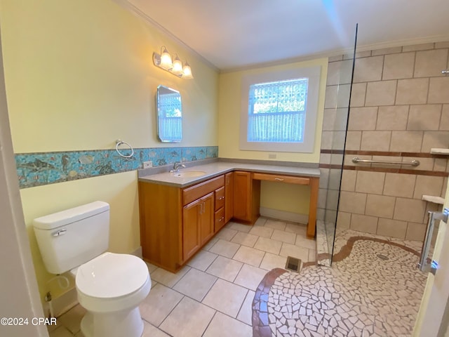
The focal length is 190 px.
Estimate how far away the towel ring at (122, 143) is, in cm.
166.9
